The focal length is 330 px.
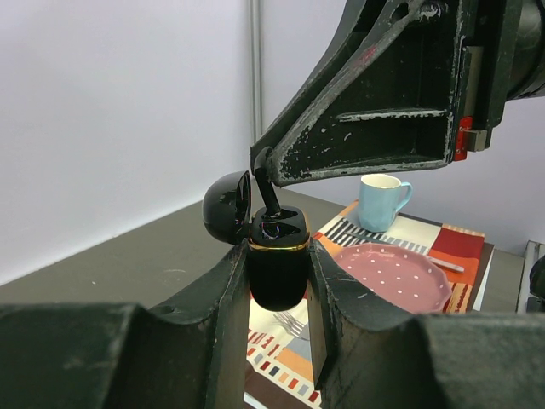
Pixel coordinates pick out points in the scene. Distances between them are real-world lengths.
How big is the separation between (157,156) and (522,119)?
2.503 ft

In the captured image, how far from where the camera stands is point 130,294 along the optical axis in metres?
0.55

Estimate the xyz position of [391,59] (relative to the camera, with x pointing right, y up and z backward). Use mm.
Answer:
(48, 61, -139)

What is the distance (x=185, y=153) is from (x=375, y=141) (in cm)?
75.5

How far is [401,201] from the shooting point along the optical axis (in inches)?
28.38

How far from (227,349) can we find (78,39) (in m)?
0.70

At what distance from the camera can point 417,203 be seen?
2.592 ft

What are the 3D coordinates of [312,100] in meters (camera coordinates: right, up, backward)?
(0.016, 0.047, -0.150)

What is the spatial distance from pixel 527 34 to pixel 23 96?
2.230ft

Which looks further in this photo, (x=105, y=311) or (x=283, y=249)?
(x=283, y=249)

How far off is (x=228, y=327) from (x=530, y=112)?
0.74 metres

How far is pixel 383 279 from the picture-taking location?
0.56 m

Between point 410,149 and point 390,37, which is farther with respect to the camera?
point 410,149

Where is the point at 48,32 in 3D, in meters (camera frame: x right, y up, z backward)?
(-0.385, 0.290, -0.555)

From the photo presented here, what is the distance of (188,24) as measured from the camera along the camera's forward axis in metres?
0.75

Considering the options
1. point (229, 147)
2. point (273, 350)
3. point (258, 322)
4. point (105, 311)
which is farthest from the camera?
point (229, 147)

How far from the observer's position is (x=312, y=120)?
0.434 feet

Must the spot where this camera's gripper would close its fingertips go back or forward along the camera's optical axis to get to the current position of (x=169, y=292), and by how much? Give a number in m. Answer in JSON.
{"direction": "forward", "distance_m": 0.398}

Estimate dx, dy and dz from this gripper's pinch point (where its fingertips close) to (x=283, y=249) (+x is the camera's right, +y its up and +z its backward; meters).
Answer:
(0.001, 0.004, 0.037)

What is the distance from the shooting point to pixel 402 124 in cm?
15.1

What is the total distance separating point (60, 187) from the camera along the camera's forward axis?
2.068 feet

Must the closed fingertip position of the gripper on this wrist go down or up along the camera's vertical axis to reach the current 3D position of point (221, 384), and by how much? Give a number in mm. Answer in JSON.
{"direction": "down", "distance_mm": 21}

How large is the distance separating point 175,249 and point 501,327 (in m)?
0.68

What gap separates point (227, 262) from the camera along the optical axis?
0.12 meters

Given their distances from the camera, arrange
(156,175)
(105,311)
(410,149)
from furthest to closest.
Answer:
(156,175) → (410,149) → (105,311)

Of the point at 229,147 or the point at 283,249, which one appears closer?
the point at 283,249

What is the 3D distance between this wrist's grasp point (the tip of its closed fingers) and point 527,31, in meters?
0.15
